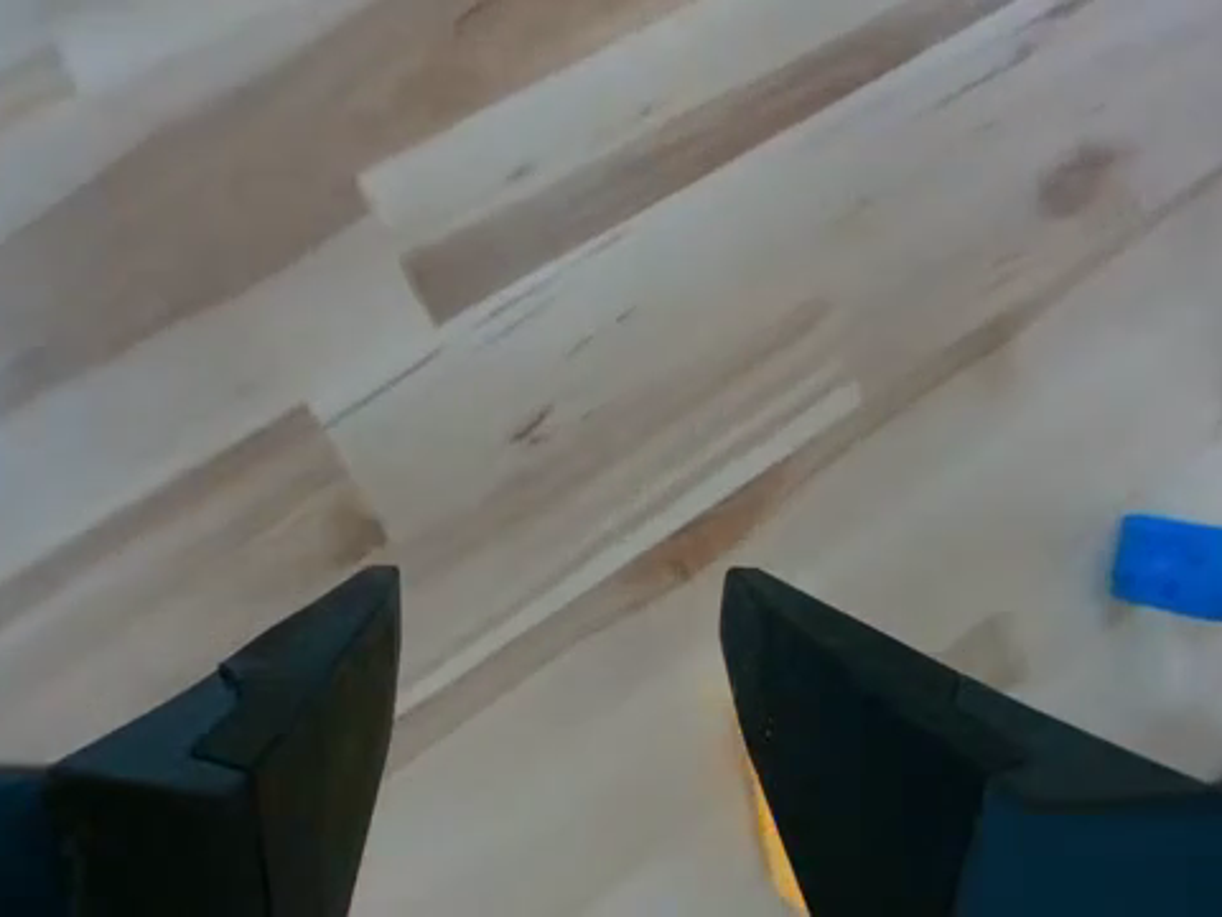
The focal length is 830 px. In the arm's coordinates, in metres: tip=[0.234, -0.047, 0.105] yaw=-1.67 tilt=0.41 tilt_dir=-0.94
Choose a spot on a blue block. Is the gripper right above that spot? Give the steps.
Blue block: at (1179, 566)
Going straight down, the gripper lands at: (404, 503)
Gap right in the picture ~ 0.264 m
Gap up in the picture ~ -0.030 m
Picture right, in the arm's axes = (cos(yaw), sin(yaw)) = (cos(-1.67), sin(-1.67)) = (-0.099, -0.995)
Picture up, in the arm's axes = (-sin(yaw), cos(yaw)) = (0.995, -0.099)
Move = gap right * picture right + gap up * picture up = 0.264 * (-0.099, -0.995) + (-0.030) * (0.995, -0.099) = (-0.056, -0.260) m
Target = tip + move = (0.234, -0.047) + (-0.056, -0.260) = (0.178, -0.307) m
Length of the move = sqrt((-0.056)**2 + (-0.260)**2) = 0.266 m
Lined up (within 0.02 m)? 0.266 >= 0.02, so no
